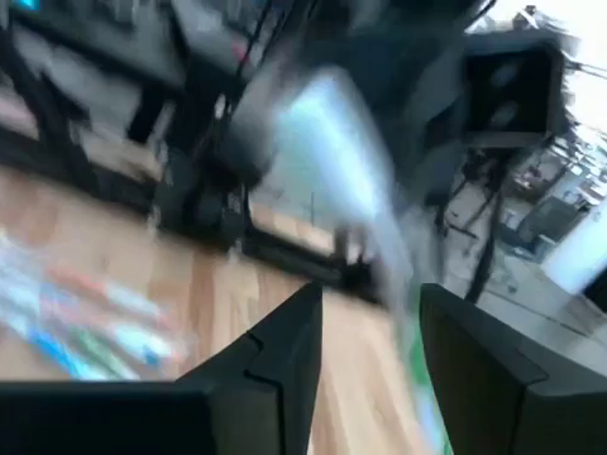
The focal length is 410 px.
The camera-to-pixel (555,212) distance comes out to 414.0 cm.
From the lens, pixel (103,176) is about 50.7 cm away.
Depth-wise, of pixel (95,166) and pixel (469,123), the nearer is pixel (469,123).
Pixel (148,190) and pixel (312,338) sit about 50.3 cm from each other.
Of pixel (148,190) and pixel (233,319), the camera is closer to pixel (233,319).
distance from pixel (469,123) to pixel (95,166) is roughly 45.3 cm
